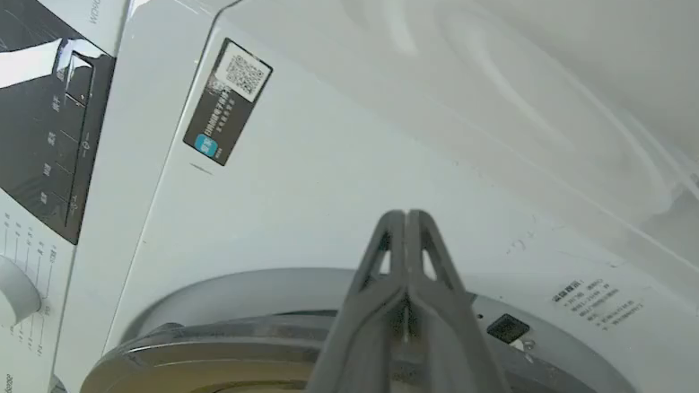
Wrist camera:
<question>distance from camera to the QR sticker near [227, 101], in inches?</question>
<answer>8.6 in</answer>
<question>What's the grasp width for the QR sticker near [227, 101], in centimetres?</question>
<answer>2.6 cm</answer>
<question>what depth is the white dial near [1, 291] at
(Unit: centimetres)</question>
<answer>32.1 cm</answer>
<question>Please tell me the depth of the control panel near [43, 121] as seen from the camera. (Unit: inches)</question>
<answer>9.8 in</answer>
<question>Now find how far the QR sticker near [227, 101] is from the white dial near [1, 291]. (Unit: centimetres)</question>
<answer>26.5 cm</answer>
